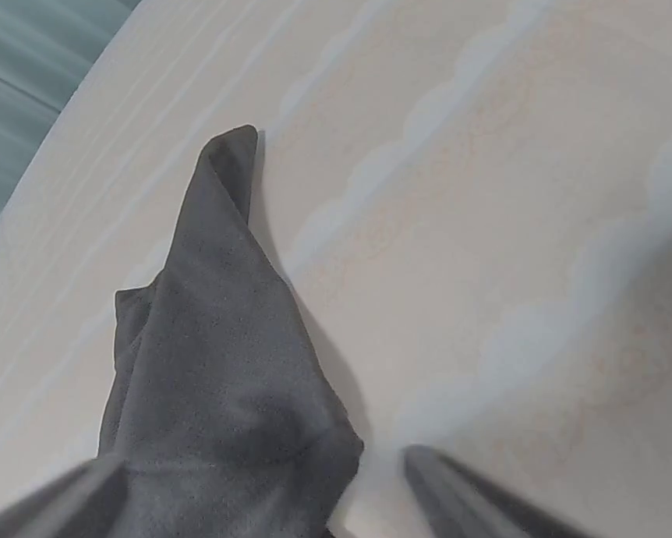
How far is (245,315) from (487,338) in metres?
0.077

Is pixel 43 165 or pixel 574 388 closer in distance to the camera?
pixel 574 388

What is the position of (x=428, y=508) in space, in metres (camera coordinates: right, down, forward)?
(0.023, 0.055, 0.086)

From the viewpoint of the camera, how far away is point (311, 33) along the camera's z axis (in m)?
0.201

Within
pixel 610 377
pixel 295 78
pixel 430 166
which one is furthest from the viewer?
pixel 295 78

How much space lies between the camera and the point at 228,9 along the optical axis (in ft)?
0.991

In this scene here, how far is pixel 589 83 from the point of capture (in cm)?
10.3

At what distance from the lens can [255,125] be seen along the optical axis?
0.657ft

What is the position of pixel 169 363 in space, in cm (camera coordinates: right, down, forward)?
(-5.8, 3.4, 13.3)

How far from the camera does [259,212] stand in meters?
0.169

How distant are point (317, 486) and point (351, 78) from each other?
155 millimetres

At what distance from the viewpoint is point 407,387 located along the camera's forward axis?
0.107 meters

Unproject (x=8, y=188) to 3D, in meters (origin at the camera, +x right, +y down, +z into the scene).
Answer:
(-1.224, -0.304, 1.189)

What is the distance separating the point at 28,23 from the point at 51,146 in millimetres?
593

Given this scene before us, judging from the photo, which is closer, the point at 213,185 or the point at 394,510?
the point at 394,510

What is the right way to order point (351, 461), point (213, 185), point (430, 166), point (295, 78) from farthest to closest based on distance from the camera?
point (295, 78) > point (213, 185) > point (430, 166) > point (351, 461)

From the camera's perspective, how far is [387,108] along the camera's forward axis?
0.483 ft

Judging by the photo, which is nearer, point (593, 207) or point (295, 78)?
point (593, 207)

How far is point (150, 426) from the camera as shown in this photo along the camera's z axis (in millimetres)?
123

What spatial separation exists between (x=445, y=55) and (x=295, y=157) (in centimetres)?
7.3

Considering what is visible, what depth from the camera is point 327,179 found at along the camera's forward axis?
0.153 meters

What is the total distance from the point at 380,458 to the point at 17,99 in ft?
4.952

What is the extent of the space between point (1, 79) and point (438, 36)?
1446mm
